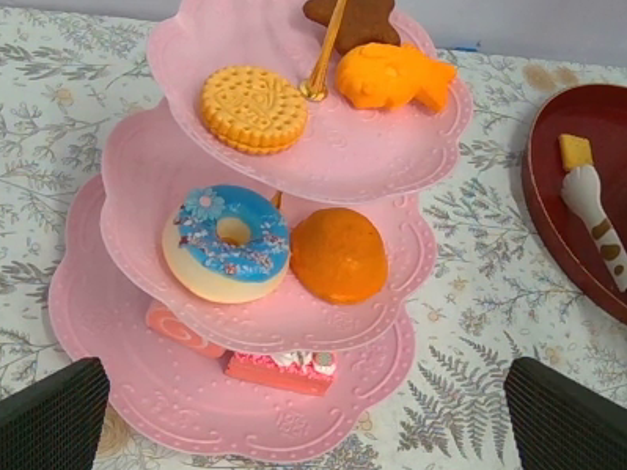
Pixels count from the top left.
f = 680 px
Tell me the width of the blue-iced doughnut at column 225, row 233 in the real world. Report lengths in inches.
2.6 in
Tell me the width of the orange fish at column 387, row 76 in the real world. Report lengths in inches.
1.2 in
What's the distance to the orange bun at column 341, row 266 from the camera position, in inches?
15.1 in
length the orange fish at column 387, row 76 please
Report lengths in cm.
5.9 cm
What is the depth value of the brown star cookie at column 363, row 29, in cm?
33.9 cm
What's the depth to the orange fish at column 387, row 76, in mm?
323 mm
